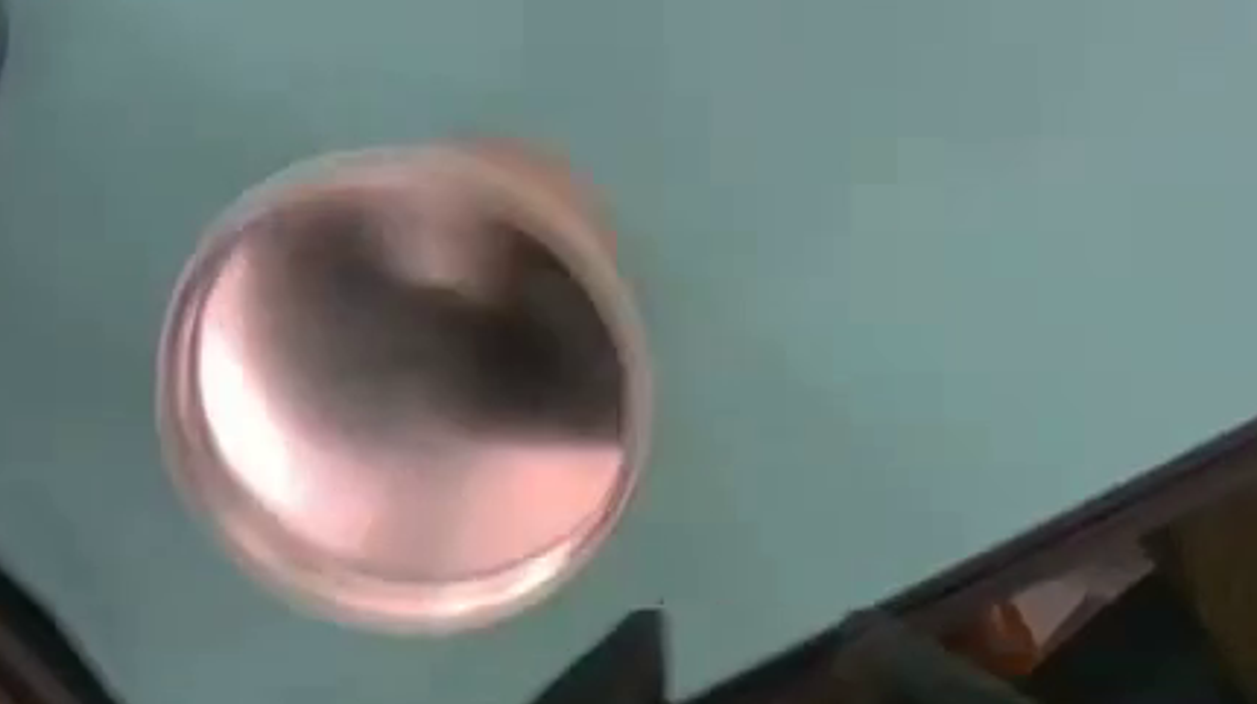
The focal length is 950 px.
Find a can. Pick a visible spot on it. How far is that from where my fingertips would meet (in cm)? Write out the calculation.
Where the fingertips would meet: at (759, 650), depth: about 11.0 cm
Can: at (407, 381), depth: about 13.2 cm
Ahead = object depth - fingertip depth = 13.2 - 11.0 = 2.2 cm
Right of the fingertips: about -4.7 cm
Down from the fingertips: about -3.3 cm
Straight-line distance = sqrt(ahead^2 + right^2 + down^2) = sqrt(2.2^2 + (-4.7)^2 + (-3.3)^2) = 6.1 cm
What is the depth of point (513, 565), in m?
0.145
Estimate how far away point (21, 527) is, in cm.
22.8
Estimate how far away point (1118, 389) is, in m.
0.252
